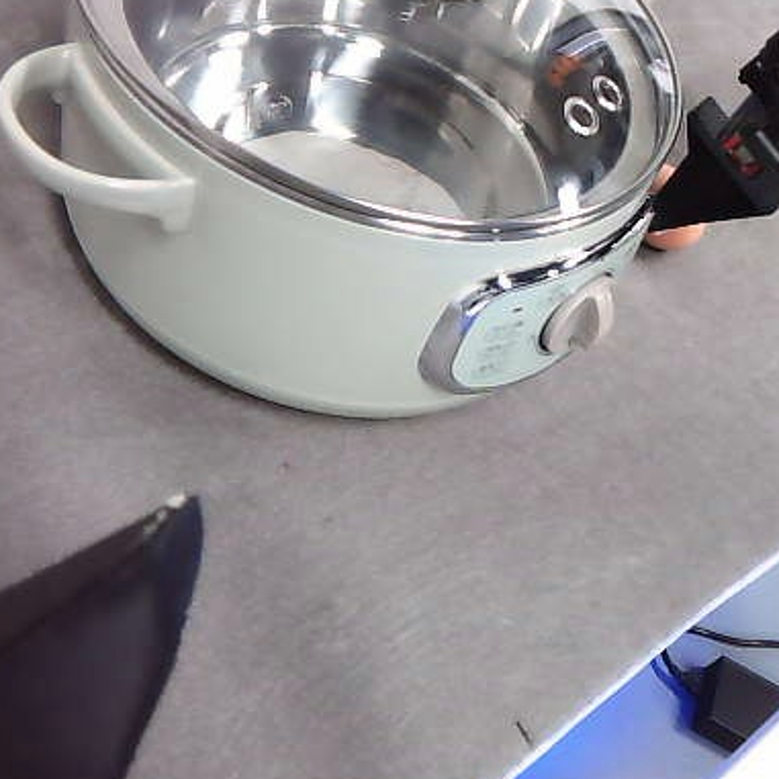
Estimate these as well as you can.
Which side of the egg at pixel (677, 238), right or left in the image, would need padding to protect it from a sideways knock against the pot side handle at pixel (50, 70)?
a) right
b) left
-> b) left
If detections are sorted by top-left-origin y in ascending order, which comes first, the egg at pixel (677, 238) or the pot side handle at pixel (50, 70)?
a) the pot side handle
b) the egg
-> a) the pot side handle
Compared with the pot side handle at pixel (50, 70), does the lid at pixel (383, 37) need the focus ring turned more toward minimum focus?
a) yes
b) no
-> b) no
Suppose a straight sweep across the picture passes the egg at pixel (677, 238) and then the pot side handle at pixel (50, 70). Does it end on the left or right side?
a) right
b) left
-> b) left
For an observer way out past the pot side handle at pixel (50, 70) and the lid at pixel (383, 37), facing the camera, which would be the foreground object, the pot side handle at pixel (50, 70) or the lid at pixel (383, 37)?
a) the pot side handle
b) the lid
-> b) the lid
